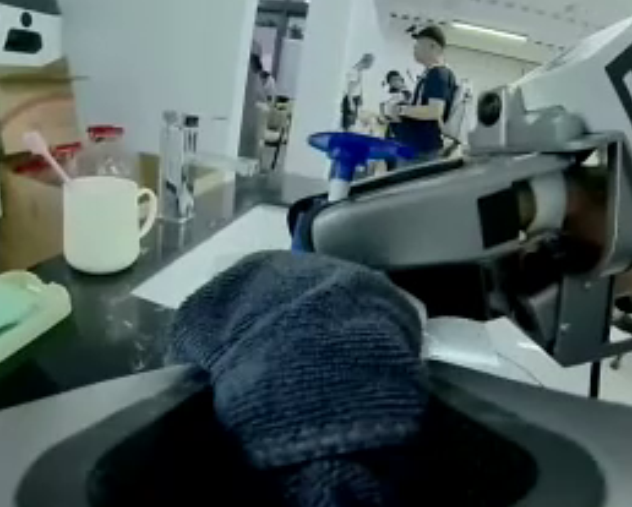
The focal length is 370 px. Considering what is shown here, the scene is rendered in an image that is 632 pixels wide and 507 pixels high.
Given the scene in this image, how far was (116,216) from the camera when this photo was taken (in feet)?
1.233

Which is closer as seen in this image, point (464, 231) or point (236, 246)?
point (464, 231)

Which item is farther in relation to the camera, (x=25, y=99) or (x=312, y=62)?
(x=312, y=62)

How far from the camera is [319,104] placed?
6.206ft

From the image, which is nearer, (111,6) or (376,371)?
(376,371)

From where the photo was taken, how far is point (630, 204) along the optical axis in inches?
4.78

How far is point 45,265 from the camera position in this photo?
0.369 m

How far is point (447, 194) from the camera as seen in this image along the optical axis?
4.89 inches

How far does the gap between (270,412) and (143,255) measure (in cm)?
41.6

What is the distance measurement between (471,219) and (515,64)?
6.518m

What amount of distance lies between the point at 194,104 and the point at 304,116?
86.9cm

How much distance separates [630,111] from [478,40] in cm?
601.8

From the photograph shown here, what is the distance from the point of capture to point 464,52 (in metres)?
5.108

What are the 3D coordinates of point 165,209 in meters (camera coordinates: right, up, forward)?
(-0.236, 0.064, 0.551)

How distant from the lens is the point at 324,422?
77mm

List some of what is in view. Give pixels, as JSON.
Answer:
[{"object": "dark blue cloth", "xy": [300, 349]}]

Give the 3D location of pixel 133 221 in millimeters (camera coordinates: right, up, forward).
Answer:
(-211, 32, 402)

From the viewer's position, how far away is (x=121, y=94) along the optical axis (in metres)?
1.190
